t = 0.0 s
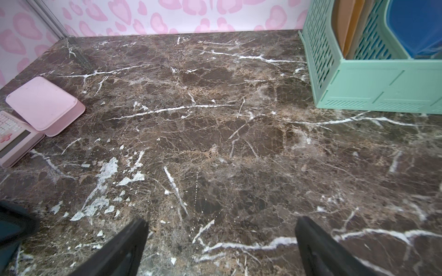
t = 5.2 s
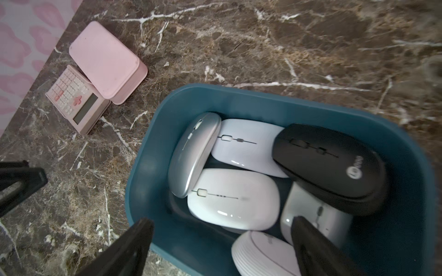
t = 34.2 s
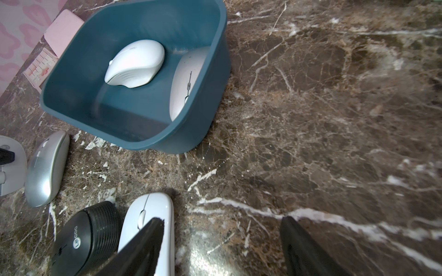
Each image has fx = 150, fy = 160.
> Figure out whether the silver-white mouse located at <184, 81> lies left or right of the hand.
left
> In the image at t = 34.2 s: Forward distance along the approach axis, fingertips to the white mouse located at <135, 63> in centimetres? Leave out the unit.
18.2
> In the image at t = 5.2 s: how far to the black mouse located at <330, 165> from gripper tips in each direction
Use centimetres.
9.6 to the right, 0.8 up, 4.9 forward
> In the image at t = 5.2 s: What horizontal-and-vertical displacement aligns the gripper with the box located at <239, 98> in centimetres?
2.1 to the right, 4.8 up
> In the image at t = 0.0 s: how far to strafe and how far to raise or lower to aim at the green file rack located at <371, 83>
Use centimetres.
22.9 to the right, 5.2 up
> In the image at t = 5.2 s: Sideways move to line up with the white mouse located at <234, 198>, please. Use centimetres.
1.5 to the right
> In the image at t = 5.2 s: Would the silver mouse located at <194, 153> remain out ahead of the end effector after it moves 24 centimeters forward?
No.
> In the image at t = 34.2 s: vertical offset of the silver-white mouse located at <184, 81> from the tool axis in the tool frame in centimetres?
6.3 up
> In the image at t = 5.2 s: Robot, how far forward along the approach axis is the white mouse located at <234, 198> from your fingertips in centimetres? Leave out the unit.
6.0
